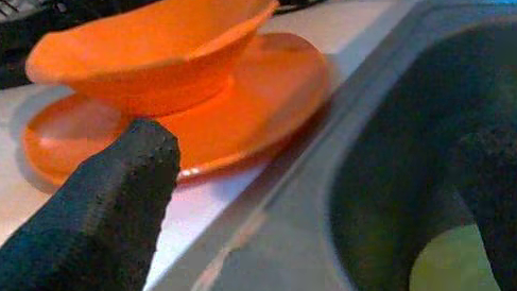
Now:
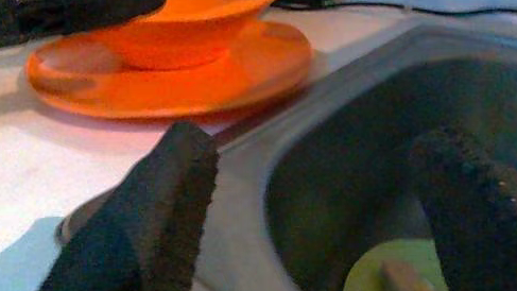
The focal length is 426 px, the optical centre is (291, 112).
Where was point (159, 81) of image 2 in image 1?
[173, 128]
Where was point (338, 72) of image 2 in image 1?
[355, 74]
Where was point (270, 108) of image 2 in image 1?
[302, 133]
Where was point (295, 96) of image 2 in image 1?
[322, 112]
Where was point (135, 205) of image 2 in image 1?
on the gripper
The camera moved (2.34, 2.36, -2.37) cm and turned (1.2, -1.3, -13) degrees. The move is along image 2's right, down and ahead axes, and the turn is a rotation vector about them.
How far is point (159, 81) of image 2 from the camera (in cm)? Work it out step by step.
In image 1: (173, 128)
Lens distortion: small
With the camera's turn undone = (173, 128) rotated by (-1.2, 1.3, 13) degrees = (182, 111)
Disparity in y = 111 - 81 = 30 px
Pixels from centre = 111 - 112 = -1 px
Depth = (focal length × move down - pixels from centre × move ahead) / disparity = (426 × 2.36 - (-1) × (-2.37)) / 30 = (1005.36 - 2.37) / 30 = 1002.99 / 30 = 33.4 cm
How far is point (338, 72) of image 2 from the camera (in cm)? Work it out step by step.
In image 1: (355, 74)
Lens distortion: small
With the camera's turn undone = (355, 74) rotated by (-1.2, 1.3, 13) degrees = (371, 99)
Disparity in x = 371 - 338 = 33 px
Pixels from centre = 371 - 291 = 80 px
Depth = (focal length × move right - pixels from centre × move ahead) / disparity = (426 × 2.34 - 80 × (-2.37)) / 33 = (996.84 - (-189.6)) / 33 = 1186.44 / 33 = 36.0 cm
